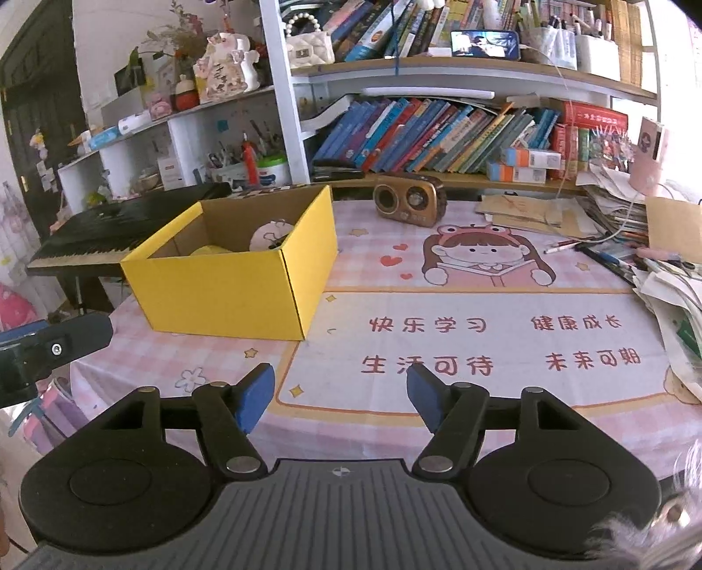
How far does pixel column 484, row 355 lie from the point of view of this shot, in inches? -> Approximately 12.4 in.
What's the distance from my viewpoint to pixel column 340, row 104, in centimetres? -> It's 68.1 cm away.
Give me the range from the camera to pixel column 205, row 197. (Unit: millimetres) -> That's 786 mm.
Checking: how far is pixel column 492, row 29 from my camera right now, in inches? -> Maybe 19.1 in.
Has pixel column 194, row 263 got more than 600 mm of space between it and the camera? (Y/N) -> N
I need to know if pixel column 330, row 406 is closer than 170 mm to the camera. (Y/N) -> N
